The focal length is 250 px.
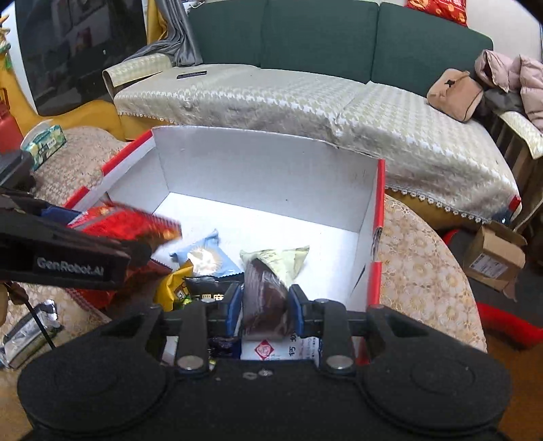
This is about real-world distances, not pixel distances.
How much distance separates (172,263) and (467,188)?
809 millimetres

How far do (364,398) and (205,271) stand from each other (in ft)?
0.695

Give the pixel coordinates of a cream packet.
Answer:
(282, 260)

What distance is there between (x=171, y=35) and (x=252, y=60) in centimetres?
64.2

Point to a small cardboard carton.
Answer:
[494,258]

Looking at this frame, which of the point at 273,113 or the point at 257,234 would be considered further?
the point at 273,113

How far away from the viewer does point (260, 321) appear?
12.9cm

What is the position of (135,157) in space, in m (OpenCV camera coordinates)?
(-0.156, -0.088, 0.263)

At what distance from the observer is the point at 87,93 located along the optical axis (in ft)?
4.422

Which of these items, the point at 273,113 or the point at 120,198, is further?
the point at 273,113

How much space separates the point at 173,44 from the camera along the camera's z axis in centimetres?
123.8

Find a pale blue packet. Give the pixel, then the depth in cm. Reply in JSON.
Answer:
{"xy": [204, 258], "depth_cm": 24.9}

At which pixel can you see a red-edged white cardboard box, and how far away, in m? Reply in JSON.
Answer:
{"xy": [258, 173], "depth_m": 0.279}

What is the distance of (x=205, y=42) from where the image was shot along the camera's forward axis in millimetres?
1263

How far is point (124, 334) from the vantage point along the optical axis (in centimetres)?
7.2

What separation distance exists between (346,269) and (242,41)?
1491mm

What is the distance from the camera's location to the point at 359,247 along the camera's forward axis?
250 millimetres

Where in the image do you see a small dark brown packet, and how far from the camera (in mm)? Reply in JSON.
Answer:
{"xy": [263, 299], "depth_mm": 129}

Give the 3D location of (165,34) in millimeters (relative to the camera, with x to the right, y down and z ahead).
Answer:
(-715, -1388, 1269)

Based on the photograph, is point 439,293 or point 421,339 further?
point 439,293

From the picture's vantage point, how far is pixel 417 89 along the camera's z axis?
909mm

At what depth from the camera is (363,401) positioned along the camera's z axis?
1.69 inches

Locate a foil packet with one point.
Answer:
(31,329)
